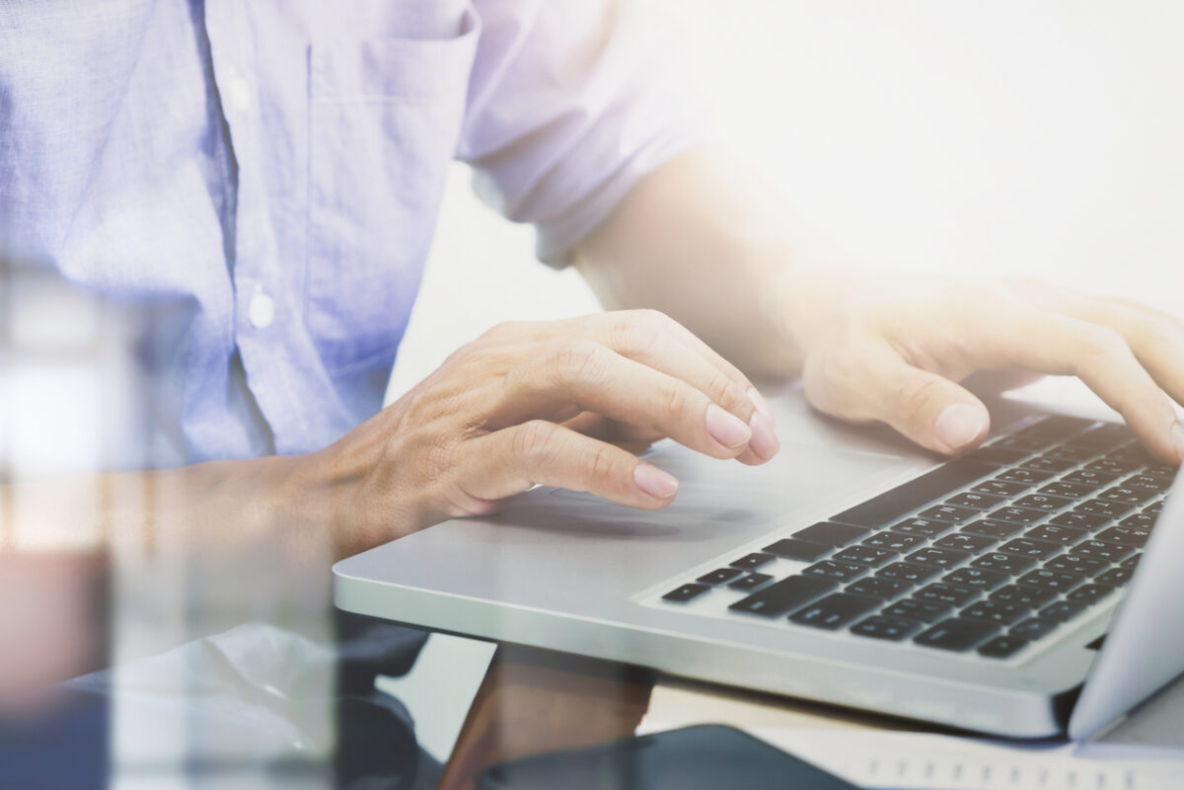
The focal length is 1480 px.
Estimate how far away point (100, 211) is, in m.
0.733
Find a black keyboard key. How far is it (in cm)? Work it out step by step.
Pixel: (914, 494)
Edge pixels: (831, 520), (991, 465)
Size in the image = sqrt((991 - 831)^2 + (520 - 465)^2) = 169 px
Real size ≈ 6.6 cm
Distance = focal length * real size / size in the image = 1480 * 6.6 / 169 = 57.8 cm
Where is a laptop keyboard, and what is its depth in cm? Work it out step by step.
Pixel: (967, 547)
Edge pixels: (665, 600), (1166, 491)
Size in the image = sqrt((1166 - 665)^2 + (600 - 491)^2) = 513 px
Real size ≈ 17.9 cm
Distance = focal length * real size / size in the image = 1480 * 17.9 / 513 = 51.6 cm
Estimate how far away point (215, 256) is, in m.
0.769
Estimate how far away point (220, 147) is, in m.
0.780
